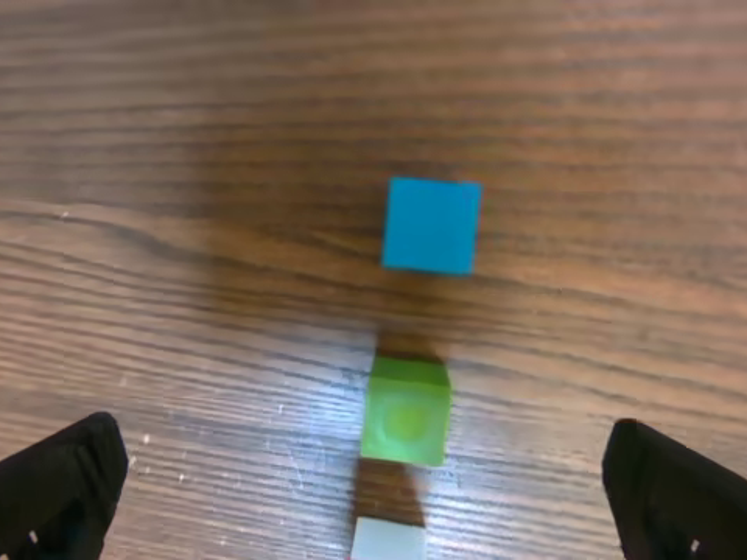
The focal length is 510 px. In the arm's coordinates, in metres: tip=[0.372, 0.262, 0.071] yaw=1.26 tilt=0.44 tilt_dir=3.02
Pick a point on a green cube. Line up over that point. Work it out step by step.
Green cube: at (410, 395)
Where the gripper would land: (381, 369)
Offset right in the picture ~ 0.009 m
Offset up in the picture ~ -0.006 m
Picture right, in the arm's axes = (cos(yaw), sin(yaw)) = (cos(1.26), sin(1.26)) = (0.306, 0.952)
Picture up, in the arm's axes = (-sin(yaw), cos(yaw)) = (-0.952, 0.306)
Move = offset right * picture right + offset up * picture up = 0.009 * (0.306, 0.952) + (-0.006) * (-0.952, 0.306) = (0.008, 0.007) m
Target = tip + move = (0.372, 0.262) + (0.008, 0.007) = (0.380, 0.269) m
Distance to move = sqrt(0.008**2 + 0.007**2) = 0.011 m
Already lined up (within 0.02 m)? 0.011 < 0.02, so yes
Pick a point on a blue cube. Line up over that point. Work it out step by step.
Blue cube: at (433, 207)
Where the gripper would land: (381, 369)
Offset right in the picture ~ 0.015 m
Offset up in the picture ~ 0.052 m
Picture right, in the arm's axes = (cos(yaw), sin(yaw)) = (cos(1.26), sin(1.26)) = (0.306, 0.952)
Picture up, in the arm's axes = (-sin(yaw), cos(yaw)) = (-0.952, 0.306)
Move = offset right * picture right + offset up * picture up = 0.015 * (0.306, 0.952) + 0.052 * (-0.952, 0.306) = (-0.045, 0.030) m
Target = tip + move = (0.372, 0.262) + (-0.045, 0.030) = (0.327, 0.292) m
Distance to move = sqrt((-0.045)**2 + 0.030**2) = 0.054 m
Already lined up (within 0.02 m)? 0.054 >= 0.02, so no
